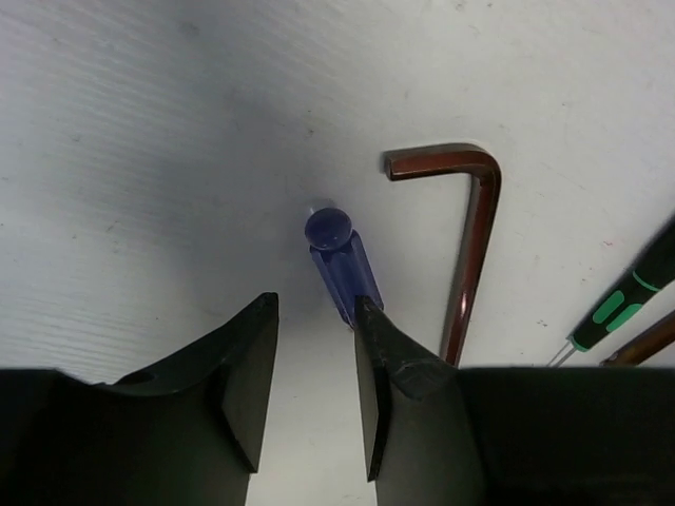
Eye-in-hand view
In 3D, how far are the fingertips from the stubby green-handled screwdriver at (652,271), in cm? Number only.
15.1

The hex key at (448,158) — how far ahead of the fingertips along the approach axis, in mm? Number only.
26

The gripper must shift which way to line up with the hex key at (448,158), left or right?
right

